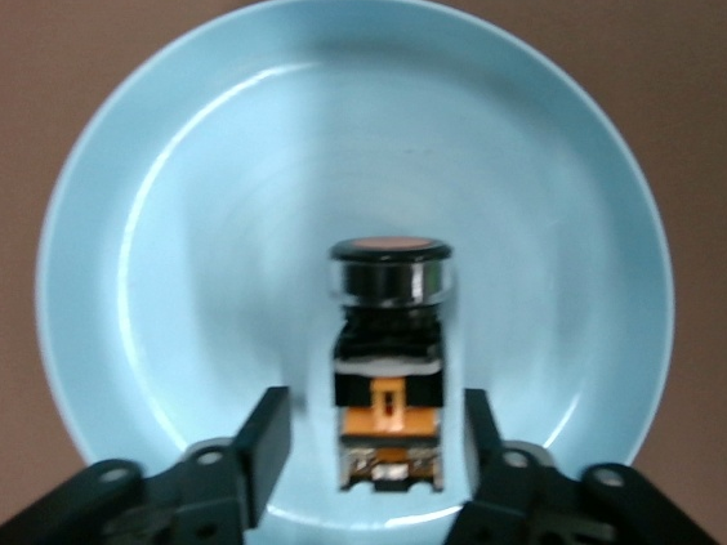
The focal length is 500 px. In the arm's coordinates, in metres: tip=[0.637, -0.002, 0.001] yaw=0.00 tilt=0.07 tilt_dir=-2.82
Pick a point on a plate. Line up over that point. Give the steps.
Plate: pixel (312, 120)
Spot straight below the gripper: (374, 430)
Gap right in the image ≈ -0.015 m
Gap up in the image ≈ 0.100 m
Image right, in the arm's axes = (cos(yaw), sin(yaw)) = (cos(0.00), sin(0.00)) = (1.000, 0.000)
Image up, in the arm's axes = (-sin(yaw), cos(yaw)) = (0.000, 1.000)
Move = gap right × image right + gap up × image up = -0.015 × (1.000, 0.000) + 0.100 × (0.000, 1.000) = (-0.015, 0.100) m
Target = tip + move = (0.637, -0.002) + (-0.015, 0.100) = (0.622, 0.098) m
Distance to move = √((-0.015)² + 0.100²) = 0.101 m
Lined up to begin with (within 0.02 m)? 0.101 ≥ 0.02, so no
